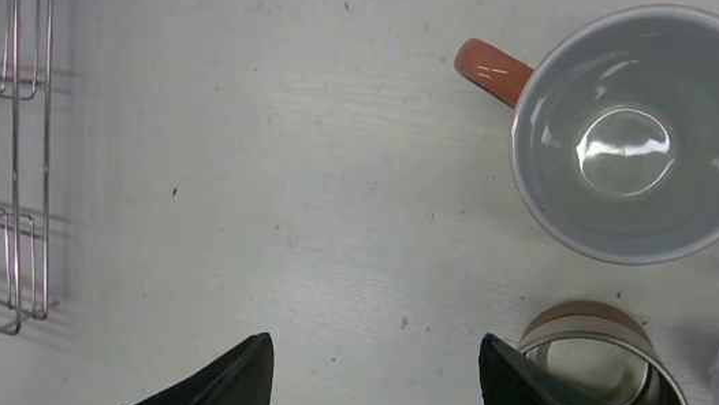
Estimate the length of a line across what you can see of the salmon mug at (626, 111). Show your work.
Real size ≈ 7.9 cm
Edges: (608, 17), (655, 262)
Apparent size = √((655 - 608)² + (262 - 17)²) = 249 px
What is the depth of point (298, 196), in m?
0.335
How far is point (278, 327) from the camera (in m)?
0.355
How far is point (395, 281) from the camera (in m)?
0.319
